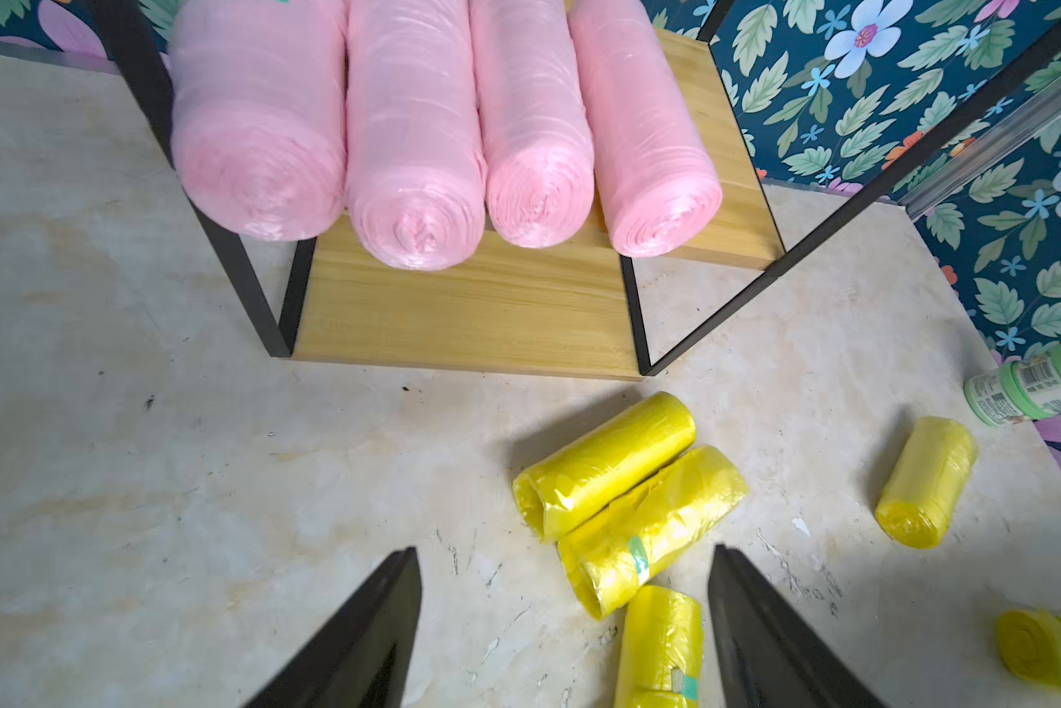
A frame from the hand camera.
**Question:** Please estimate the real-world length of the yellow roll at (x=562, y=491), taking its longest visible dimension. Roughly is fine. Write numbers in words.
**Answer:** one hundred forty-seven millimetres

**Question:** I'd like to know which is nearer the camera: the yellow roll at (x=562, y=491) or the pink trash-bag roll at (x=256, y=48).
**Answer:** the pink trash-bag roll

